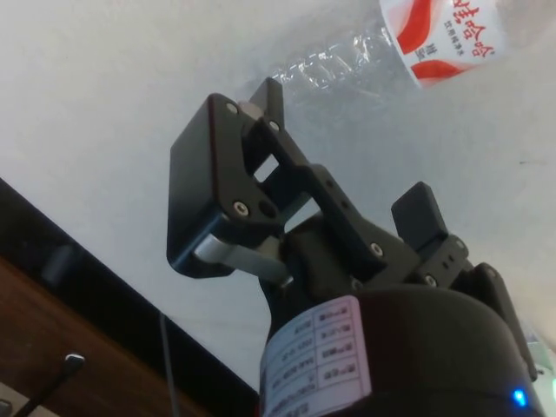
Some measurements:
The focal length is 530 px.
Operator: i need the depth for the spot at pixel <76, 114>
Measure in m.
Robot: 0.441
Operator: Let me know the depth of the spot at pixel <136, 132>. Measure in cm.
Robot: 44.4
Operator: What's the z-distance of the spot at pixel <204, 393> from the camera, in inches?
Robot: 39.4
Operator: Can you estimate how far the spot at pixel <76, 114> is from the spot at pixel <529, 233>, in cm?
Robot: 39.2
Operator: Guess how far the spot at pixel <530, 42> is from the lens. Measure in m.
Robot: 0.331
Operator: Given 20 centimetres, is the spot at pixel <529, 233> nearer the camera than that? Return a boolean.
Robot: False
